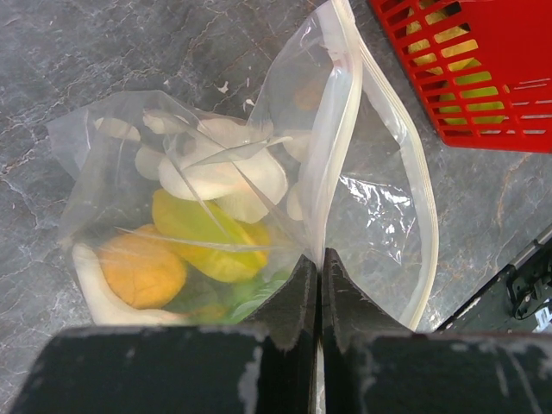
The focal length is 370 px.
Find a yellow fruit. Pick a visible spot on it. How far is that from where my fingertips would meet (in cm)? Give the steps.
Where the fingertips would meet: at (320, 254), depth ≈ 14.9 cm
Yellow fruit: at (145, 271), depth ≈ 27.2 cm
Forward = object depth − fingertip depth = 27.2 − 14.9 = 12.3 cm
Right of the fingertips ≈ -13.0 cm
Down from the fingertips ≈ 2.8 cm
Straight-line distance = √(forward² + right² + down²) = √(12.3² + (-13.0)² + 2.8²) = 18.1 cm
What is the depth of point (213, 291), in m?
0.290
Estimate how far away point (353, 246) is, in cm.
39.4
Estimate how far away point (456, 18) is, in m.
0.306
